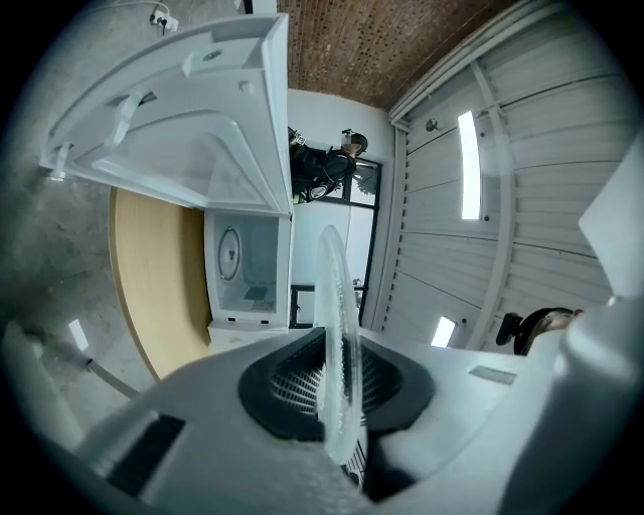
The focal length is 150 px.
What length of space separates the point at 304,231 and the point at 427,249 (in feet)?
7.405

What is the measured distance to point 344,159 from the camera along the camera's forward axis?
1265 mm

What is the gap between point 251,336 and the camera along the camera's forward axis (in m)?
0.378

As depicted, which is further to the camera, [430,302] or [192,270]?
[430,302]

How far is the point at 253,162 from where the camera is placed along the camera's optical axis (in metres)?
0.106

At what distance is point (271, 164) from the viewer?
0.111m

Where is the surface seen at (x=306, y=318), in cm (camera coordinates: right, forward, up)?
(-40.7, 312.9, -137.2)

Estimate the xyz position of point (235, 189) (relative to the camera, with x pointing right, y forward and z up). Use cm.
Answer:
(-13.7, 20.4, 10.1)

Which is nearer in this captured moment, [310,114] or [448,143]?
[448,143]

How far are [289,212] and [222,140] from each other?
261mm

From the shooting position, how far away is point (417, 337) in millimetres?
2189

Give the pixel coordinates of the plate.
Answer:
(335, 331)

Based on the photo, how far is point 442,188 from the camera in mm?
1854

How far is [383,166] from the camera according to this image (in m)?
2.977

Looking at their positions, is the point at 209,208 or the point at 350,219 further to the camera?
the point at 350,219

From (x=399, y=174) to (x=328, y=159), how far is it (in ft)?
7.221

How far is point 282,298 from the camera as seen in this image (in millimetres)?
406

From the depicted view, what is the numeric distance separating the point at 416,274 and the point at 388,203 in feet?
4.932
